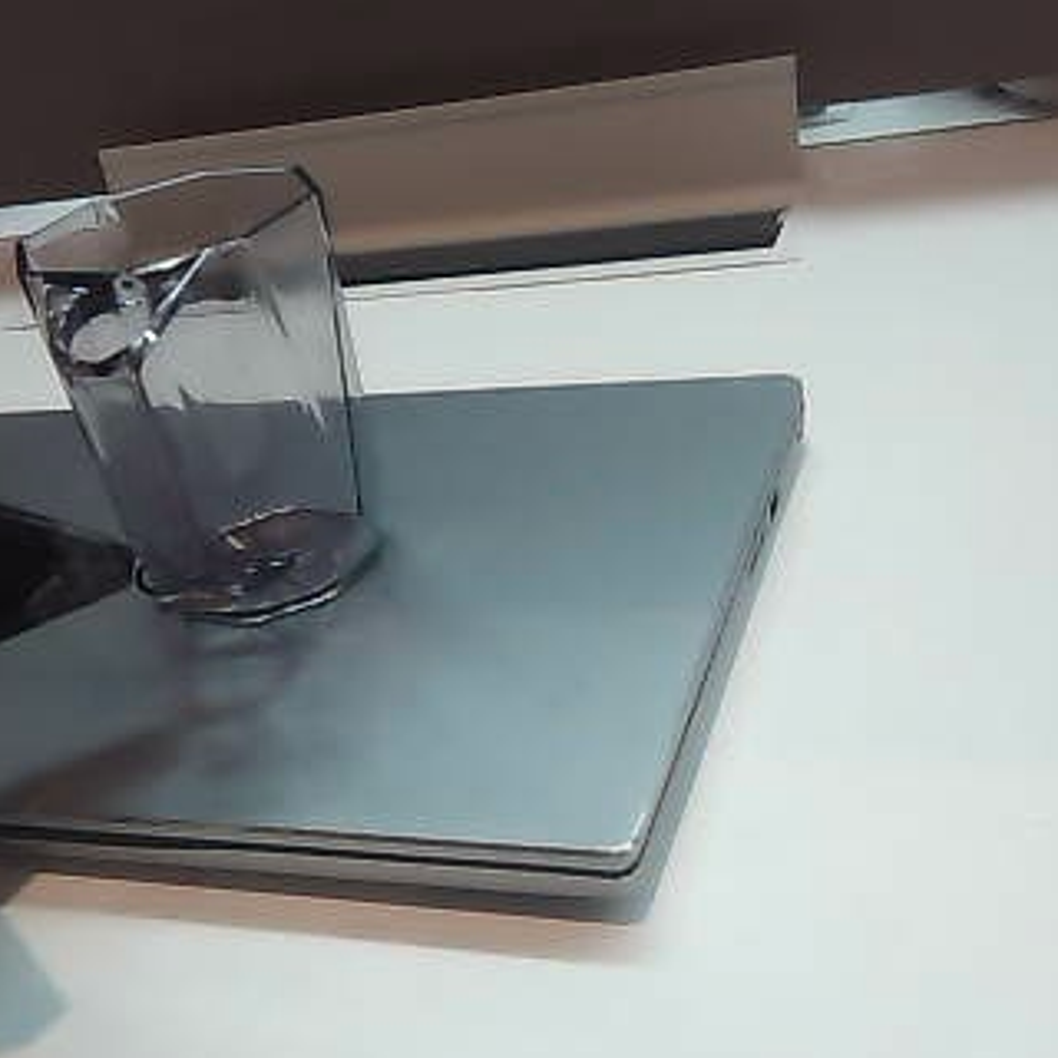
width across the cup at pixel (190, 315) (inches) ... 2.8
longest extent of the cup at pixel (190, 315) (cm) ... 11.8
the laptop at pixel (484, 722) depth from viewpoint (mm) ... 351
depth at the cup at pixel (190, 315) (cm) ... 35.1
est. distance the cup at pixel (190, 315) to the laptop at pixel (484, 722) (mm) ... 117
